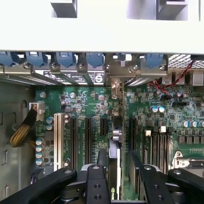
Of the blue slot clips at pixel x=67, y=57 and the motherboard at pixel x=173, y=115, the one in front from the camera's view is the blue slot clips.
In camera coordinates, the point at x=189, y=12 has a depth of 0.255m.
The point at x=159, y=50 lies at roughly 0.084m from the camera.
The photo places the point at x=129, y=31 at a depth of 0.083m.
Of the point at x=46, y=77 and the point at x=149, y=163, the one nearer the lens is the point at x=46, y=77.
The camera is separated from the point at x=85, y=55 by 0.118m.
Relative to the camera, the point at x=159, y=73 sits at a depth of 0.126m.
